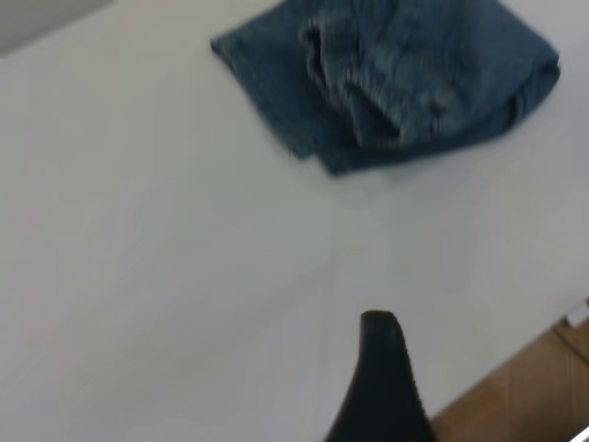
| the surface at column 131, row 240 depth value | 53.7 cm |
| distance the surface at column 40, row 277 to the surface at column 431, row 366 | 36.0 cm |
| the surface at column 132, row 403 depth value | 46.8 cm |
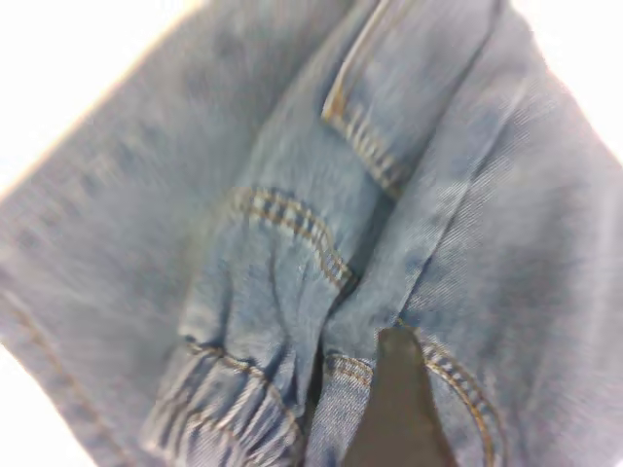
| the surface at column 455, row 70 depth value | 23.1 cm |
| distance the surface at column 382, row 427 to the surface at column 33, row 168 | 22.5 cm |
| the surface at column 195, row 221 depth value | 26.8 cm |
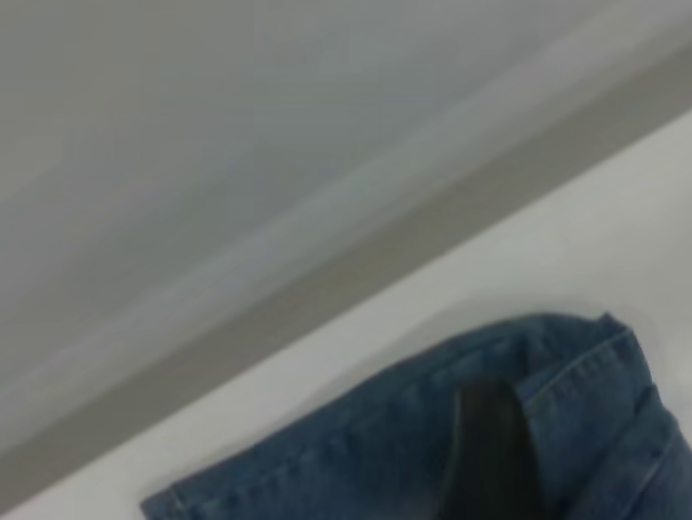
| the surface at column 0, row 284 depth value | 42.6 cm |
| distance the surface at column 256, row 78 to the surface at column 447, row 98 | 13.8 cm |
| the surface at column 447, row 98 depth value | 49.5 cm |
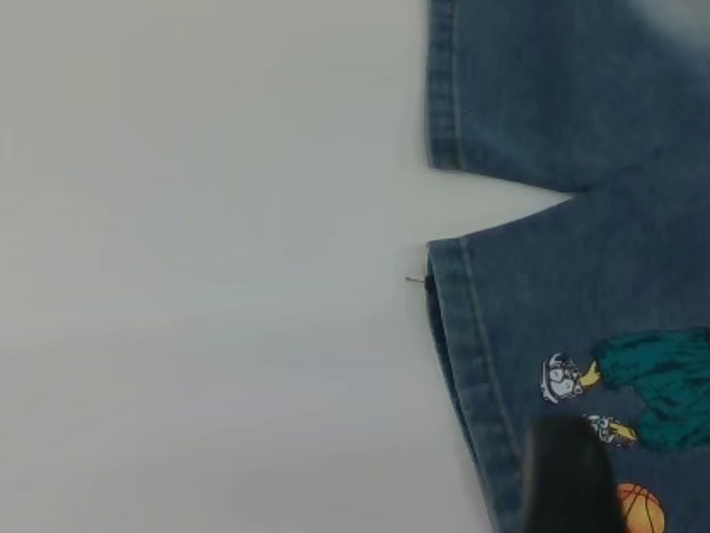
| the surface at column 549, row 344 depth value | 48.3 cm |
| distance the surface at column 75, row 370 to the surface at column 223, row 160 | 14.2 cm |
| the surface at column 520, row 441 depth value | 45.6 cm |
